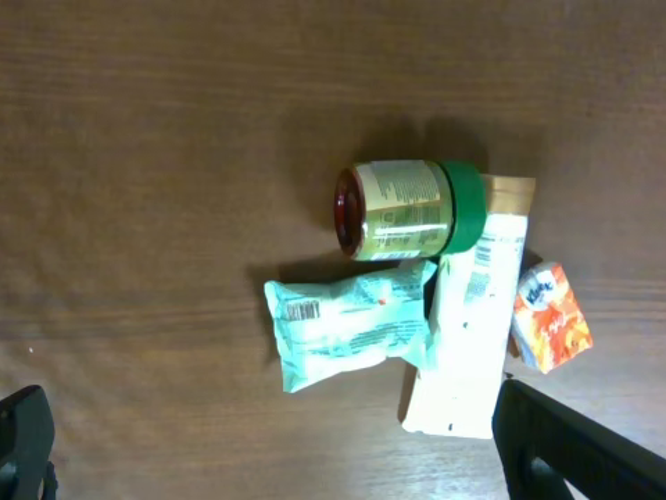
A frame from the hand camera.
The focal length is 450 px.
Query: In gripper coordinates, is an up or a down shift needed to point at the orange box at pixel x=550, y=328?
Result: Down.
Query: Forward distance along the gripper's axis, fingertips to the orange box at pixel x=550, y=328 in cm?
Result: About 21.8cm.
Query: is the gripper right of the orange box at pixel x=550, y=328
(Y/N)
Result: N.
